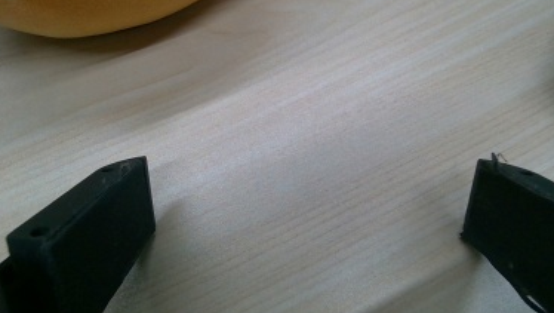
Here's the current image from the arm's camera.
The camera depth at the spot at x=542, y=169 is 108 mm.
Between the plush at x=101, y=0 and the spot at x=378, y=22, the one that lies farther from the camera is the spot at x=378, y=22.
For the spot at x=504, y=261 versus the spot at x=162, y=101, closer to the camera is the spot at x=504, y=261.
When the spot at x=477, y=77 and the spot at x=366, y=227 are compared by distance to the camera, the closer is the spot at x=366, y=227.
Looking through the camera, the spot at x=144, y=11 is about 119 mm away.
